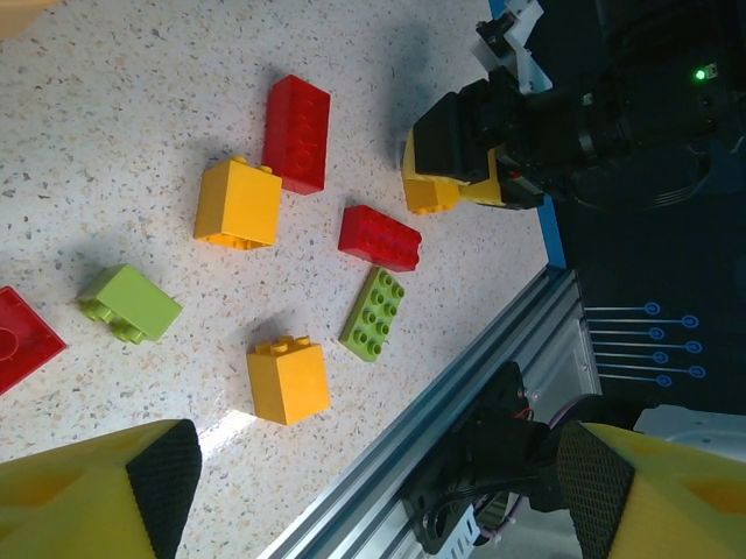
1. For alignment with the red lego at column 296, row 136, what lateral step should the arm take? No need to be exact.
Maybe 0.05 meters left.
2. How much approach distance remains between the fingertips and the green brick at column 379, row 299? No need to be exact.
Around 0.22 meters to go.
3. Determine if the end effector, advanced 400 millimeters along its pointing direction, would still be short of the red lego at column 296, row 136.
Nope.
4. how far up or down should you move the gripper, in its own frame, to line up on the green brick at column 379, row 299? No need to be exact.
It's 0.09 meters down in the gripper's frame.
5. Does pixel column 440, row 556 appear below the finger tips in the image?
Yep.
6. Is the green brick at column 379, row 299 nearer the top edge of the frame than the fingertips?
Yep.
